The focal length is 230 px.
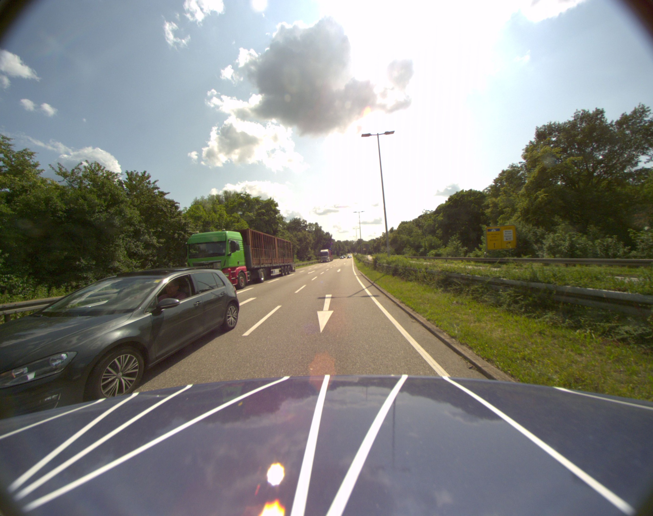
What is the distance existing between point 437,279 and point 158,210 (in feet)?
72.2

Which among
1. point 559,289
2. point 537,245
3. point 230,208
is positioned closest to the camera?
point 559,289

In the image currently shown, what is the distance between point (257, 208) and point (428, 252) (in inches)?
1409

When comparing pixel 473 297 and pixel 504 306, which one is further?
pixel 473 297

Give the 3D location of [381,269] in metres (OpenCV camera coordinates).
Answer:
(4.14, 0.72, 17.86)

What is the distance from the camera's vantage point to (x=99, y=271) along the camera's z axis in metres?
12.3

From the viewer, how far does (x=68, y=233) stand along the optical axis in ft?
35.7

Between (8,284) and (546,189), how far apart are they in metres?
38.2

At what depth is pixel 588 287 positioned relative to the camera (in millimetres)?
3896

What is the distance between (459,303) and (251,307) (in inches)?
267

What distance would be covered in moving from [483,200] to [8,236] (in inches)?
2741

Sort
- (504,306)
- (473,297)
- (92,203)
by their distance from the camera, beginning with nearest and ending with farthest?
(504,306) < (473,297) < (92,203)

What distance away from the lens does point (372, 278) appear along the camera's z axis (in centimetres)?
1439

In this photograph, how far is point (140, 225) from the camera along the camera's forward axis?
16609mm

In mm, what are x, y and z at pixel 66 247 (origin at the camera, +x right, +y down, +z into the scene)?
(-12264, -620, 10746)

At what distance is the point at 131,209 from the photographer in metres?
14.9

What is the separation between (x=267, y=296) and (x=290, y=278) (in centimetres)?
924

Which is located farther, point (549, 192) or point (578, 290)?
point (549, 192)

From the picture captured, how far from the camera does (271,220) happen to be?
149ft

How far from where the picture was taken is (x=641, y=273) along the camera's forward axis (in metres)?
10.9

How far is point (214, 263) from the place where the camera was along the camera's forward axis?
12.2 m

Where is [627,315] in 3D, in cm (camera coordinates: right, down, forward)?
(410, 75, 314)

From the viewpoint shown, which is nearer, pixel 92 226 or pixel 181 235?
pixel 92 226
